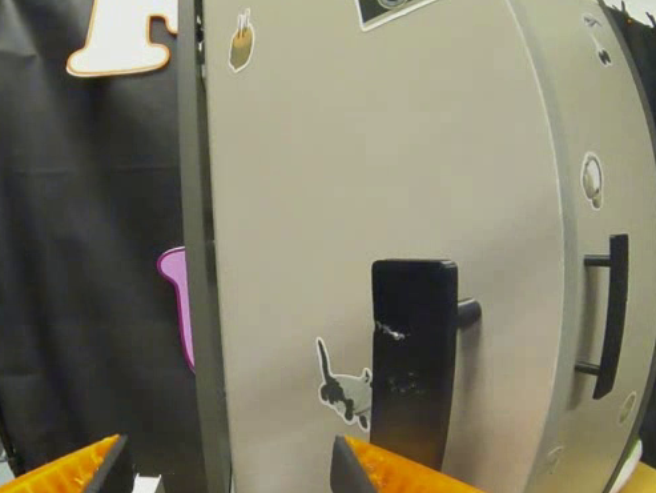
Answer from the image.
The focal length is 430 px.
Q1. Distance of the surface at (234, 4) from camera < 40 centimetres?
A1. Yep.

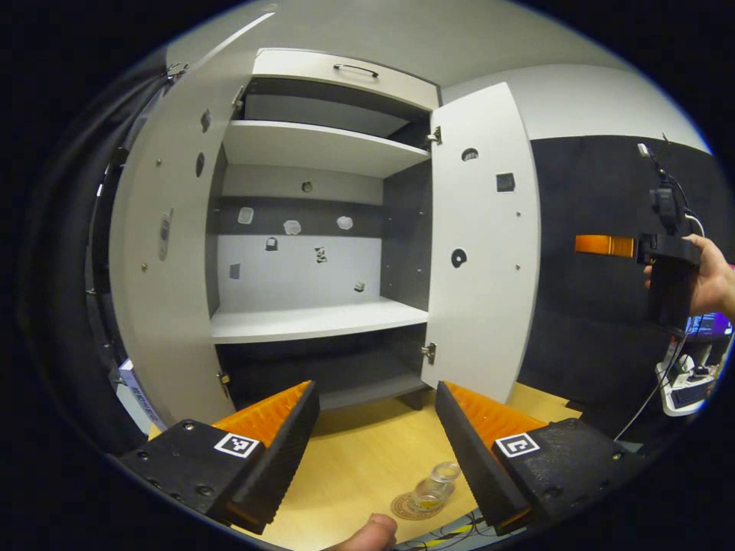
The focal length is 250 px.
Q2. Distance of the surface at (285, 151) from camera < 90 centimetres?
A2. Yep.

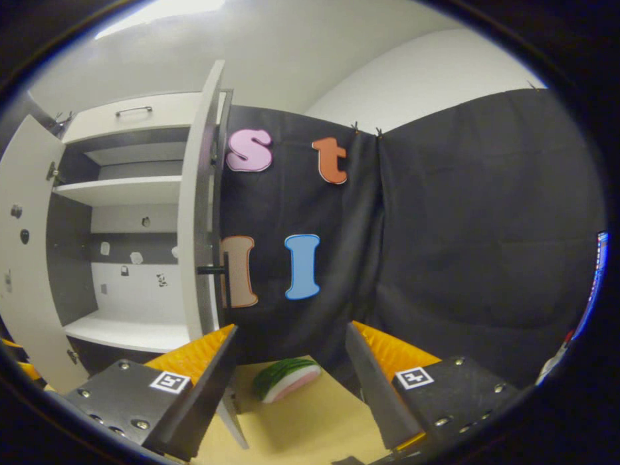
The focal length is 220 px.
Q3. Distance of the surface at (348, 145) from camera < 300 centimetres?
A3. Yep.

